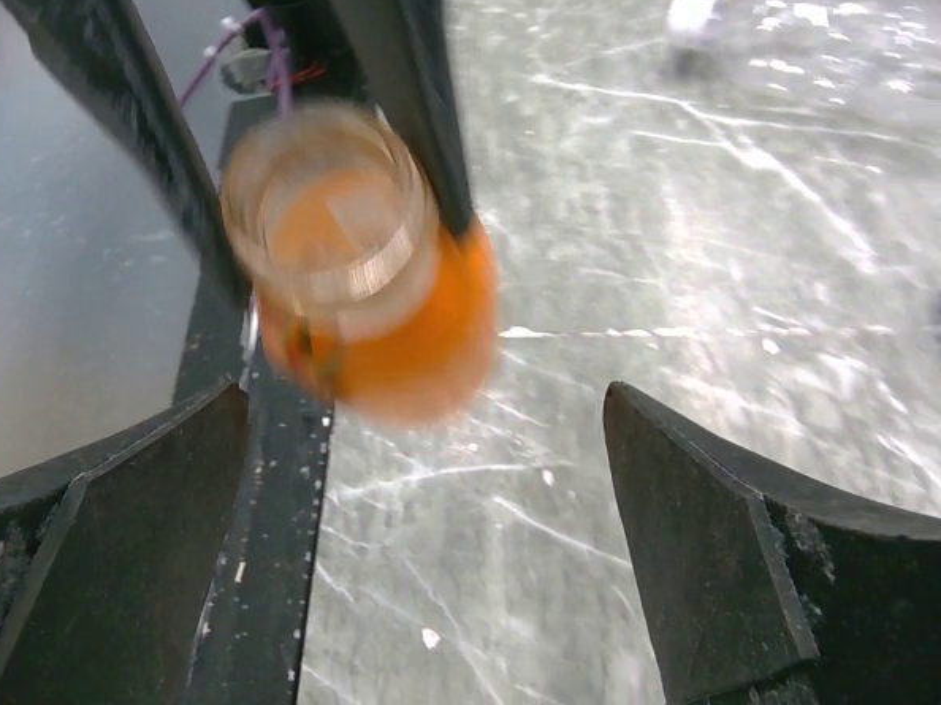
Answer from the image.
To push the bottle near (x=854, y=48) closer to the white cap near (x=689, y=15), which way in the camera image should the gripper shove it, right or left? Left
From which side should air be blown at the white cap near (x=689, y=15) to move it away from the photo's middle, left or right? Left
